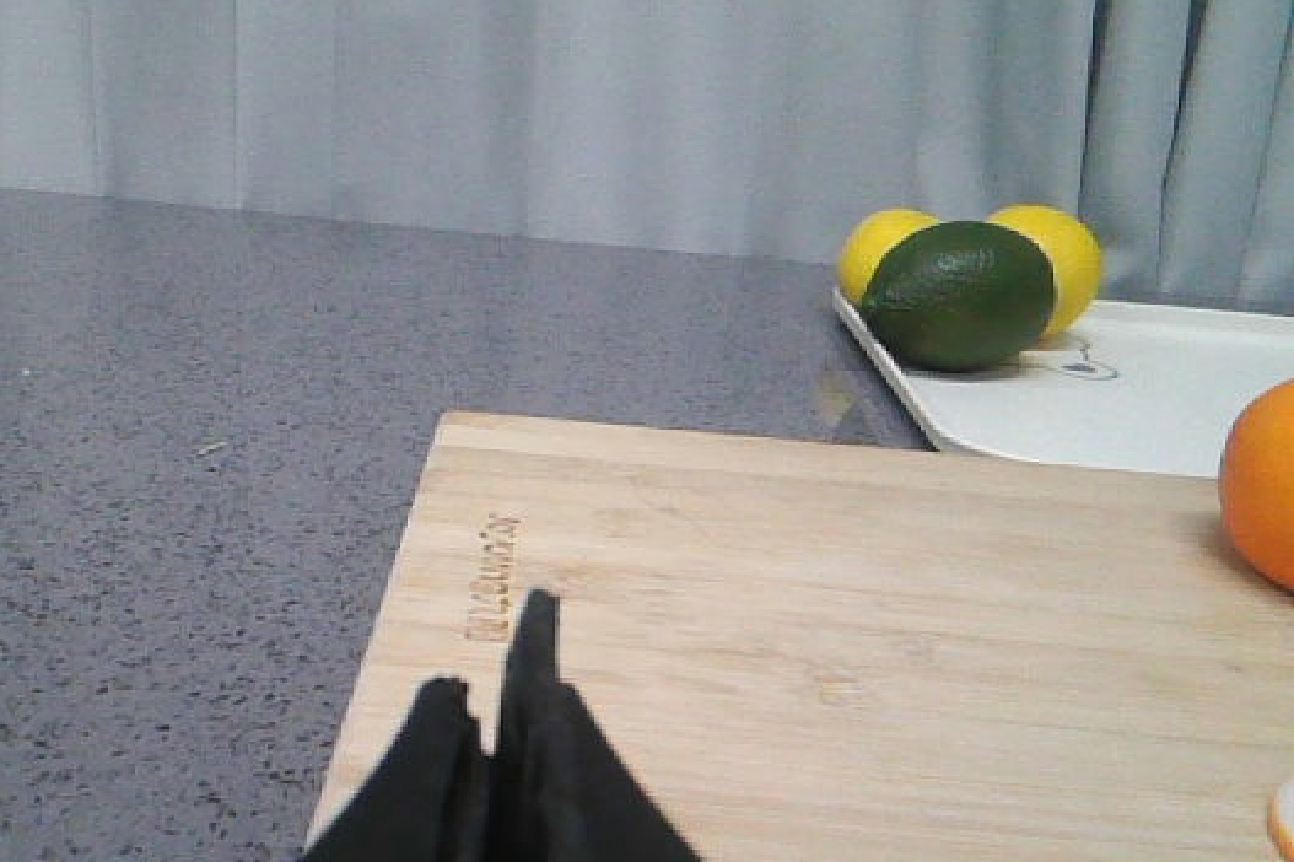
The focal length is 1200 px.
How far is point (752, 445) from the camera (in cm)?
40.4
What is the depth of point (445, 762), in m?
0.103
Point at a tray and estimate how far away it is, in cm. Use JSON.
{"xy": [1142, 386], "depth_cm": 55.7}
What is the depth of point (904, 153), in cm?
74.4
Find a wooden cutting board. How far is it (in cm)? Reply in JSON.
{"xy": [958, 708], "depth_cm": 26.6}
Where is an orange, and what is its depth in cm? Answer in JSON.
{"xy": [1258, 450], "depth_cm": 33.4}
